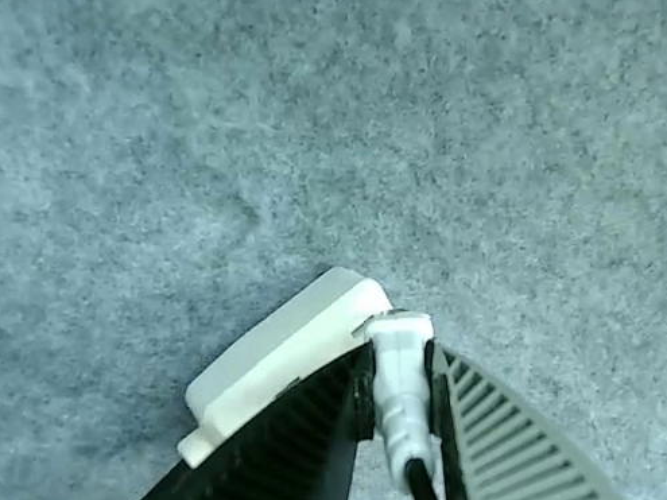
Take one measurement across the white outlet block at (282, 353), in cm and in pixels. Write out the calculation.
Physical span ≈ 4.9 cm
Opposite edges: (196, 418), (377, 283)
Span in pixels = √((377 - 196)² + (418 - 283)²) = 226 px
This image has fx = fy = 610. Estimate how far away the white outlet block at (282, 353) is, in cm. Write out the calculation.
Depth = focal length × physical span / span in pixels = 610 × 4.9 / 226 = 13.2 cm
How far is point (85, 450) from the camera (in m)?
0.139
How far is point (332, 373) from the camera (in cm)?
12.1
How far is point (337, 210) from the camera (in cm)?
14.1
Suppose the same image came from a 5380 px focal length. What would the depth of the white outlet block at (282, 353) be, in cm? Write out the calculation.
Depth = focal length × physical span / span in pixels = 5380 × 4.9 / 226 = 116.6 cm
